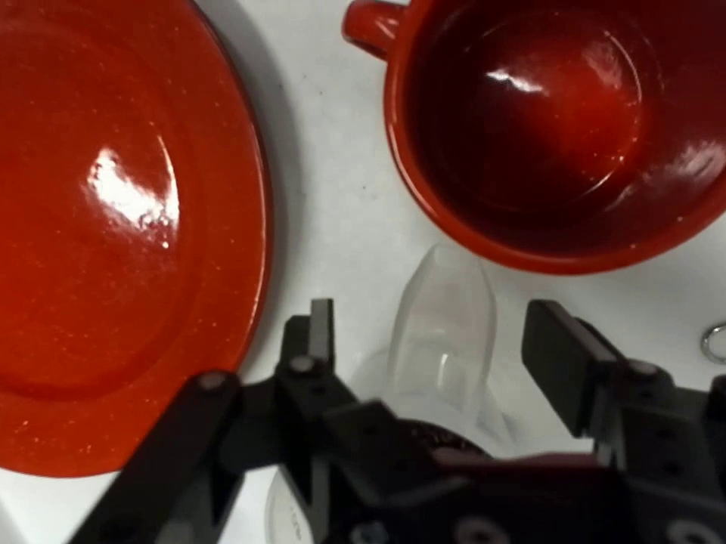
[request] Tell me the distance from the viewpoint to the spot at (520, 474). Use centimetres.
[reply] 9.6 centimetres.
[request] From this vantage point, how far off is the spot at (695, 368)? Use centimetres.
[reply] 22.7 centimetres.
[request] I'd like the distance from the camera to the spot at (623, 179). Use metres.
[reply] 0.197 metres.
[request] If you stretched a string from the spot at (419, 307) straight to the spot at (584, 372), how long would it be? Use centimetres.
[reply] 11.0 centimetres.
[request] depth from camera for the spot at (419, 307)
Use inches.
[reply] 9.4 inches.
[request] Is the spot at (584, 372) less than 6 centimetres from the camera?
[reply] No.
